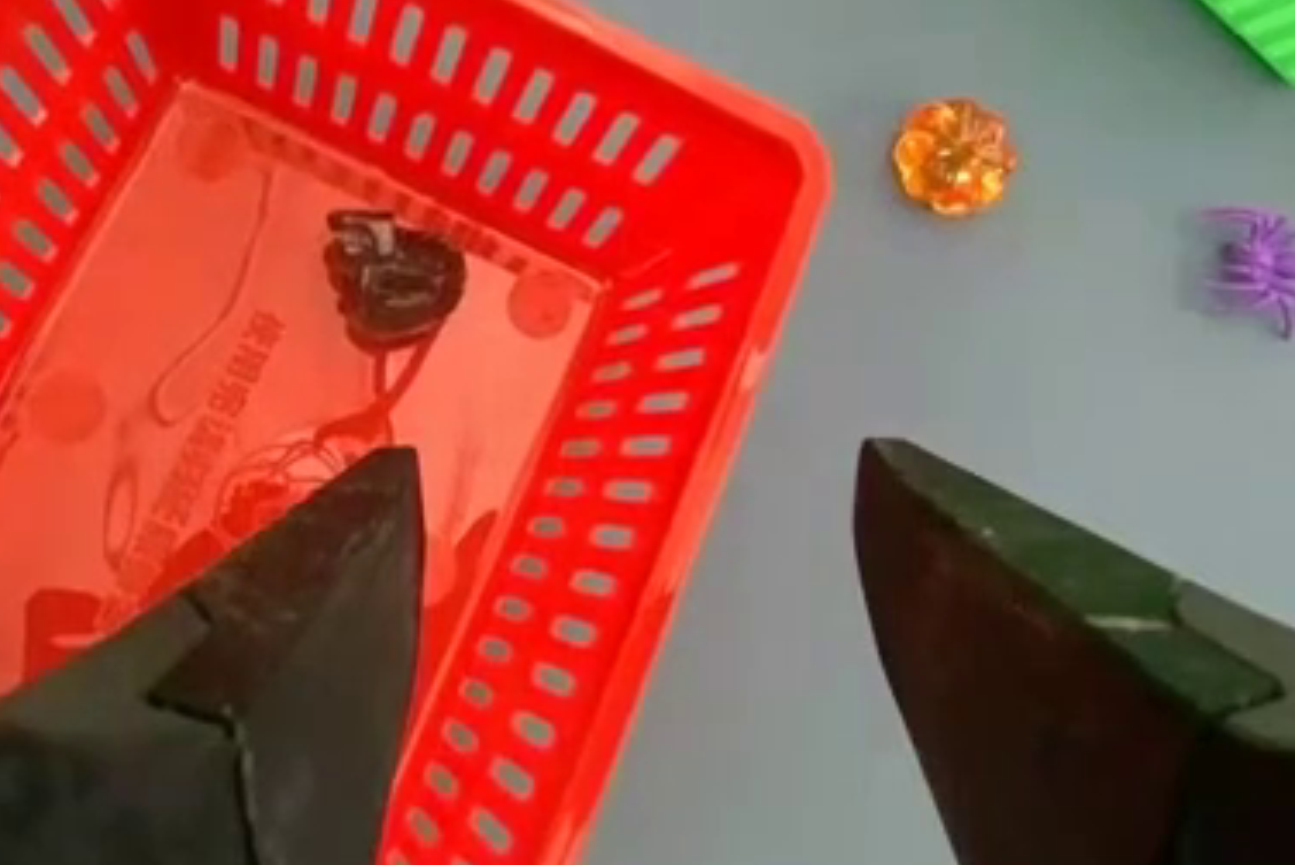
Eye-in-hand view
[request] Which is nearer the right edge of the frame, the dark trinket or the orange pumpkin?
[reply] the orange pumpkin
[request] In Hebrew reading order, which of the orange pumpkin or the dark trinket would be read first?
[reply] the orange pumpkin
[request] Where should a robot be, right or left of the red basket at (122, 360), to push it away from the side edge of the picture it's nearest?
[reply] left
